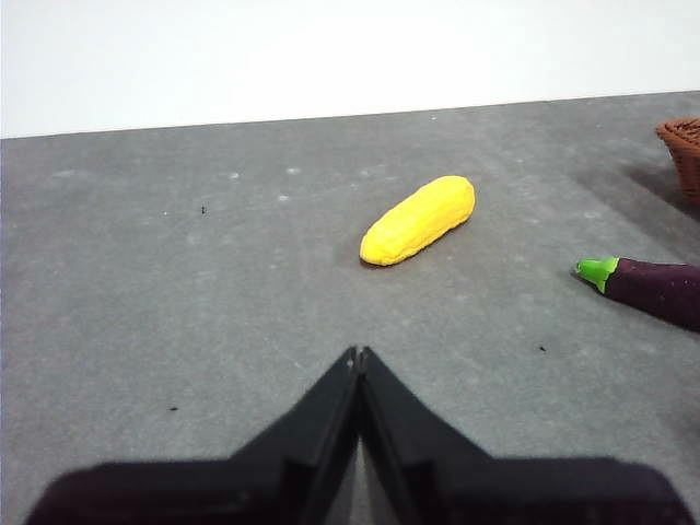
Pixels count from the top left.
Relative to where the hand is now, is the long yellow corn cob seen at (419,219) left or right?
=> right
Relative to where the hand is now, is the smaller glossy dark purple eggplant seen at (654,290) left or right?
=> right
What's the distance from my viewpoint to the long yellow corn cob seen at (419,219)? (Unit: cm) No need to be exact.
=> 38 cm
how far ahead along the gripper direction is the smaller glossy dark purple eggplant seen at (654,290)
(Unit: cm) No need to be exact.
=> 18 cm
